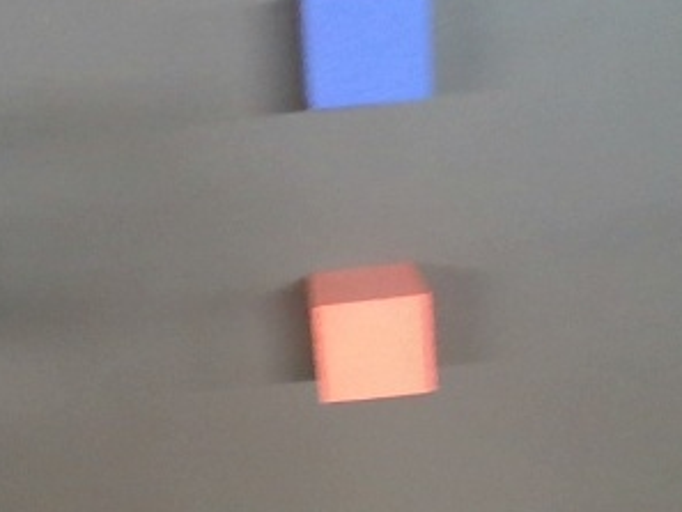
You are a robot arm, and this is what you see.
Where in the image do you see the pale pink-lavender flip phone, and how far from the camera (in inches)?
Can't see any pale pink-lavender flip phone.
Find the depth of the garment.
Not found.
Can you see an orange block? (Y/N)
Y.
